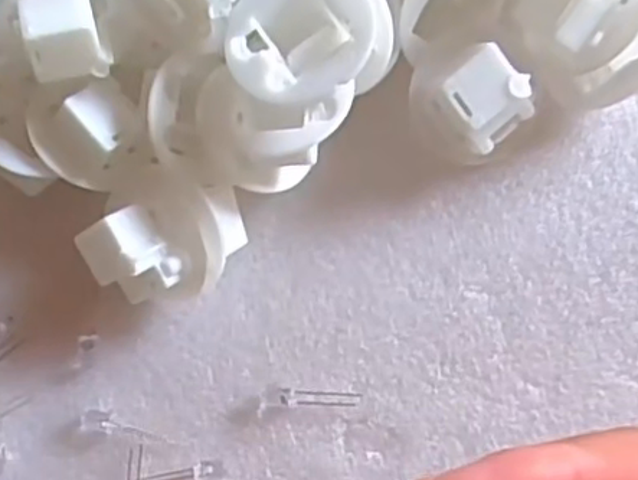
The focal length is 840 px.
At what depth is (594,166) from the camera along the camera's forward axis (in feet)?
0.702

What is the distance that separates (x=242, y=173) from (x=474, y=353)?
0.073 meters

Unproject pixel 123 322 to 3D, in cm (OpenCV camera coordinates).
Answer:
(-5.2, 2.2, 21.8)

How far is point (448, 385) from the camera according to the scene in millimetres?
210

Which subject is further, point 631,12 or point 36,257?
point 36,257

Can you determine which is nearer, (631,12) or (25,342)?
(631,12)

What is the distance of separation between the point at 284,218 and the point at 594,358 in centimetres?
8.5

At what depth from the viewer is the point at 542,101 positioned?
21.3 cm

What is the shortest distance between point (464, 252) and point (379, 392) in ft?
0.136

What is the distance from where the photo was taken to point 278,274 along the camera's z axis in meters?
0.218

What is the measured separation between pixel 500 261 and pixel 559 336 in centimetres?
2.3

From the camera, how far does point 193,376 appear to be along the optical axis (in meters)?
0.216

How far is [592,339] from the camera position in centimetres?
20.9

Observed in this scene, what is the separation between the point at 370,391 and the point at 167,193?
0.232 ft

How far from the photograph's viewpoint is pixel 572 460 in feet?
0.438

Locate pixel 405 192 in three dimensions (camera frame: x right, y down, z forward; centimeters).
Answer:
(2.2, -1.2, 21.7)

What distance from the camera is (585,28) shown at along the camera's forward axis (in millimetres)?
198

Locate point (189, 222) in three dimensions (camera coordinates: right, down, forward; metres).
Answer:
(-0.031, -0.004, 0.200)

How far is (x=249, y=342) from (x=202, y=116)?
59 millimetres

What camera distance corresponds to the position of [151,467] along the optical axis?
0.696ft
